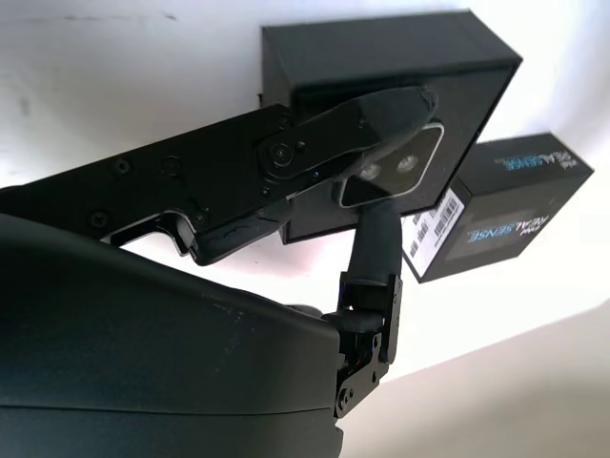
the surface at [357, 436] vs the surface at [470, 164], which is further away The surface at [357, 436]
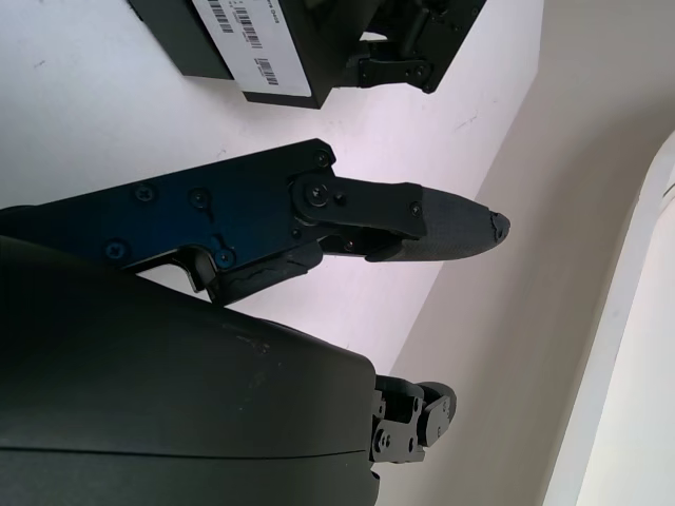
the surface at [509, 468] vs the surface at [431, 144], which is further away The surface at [509, 468]
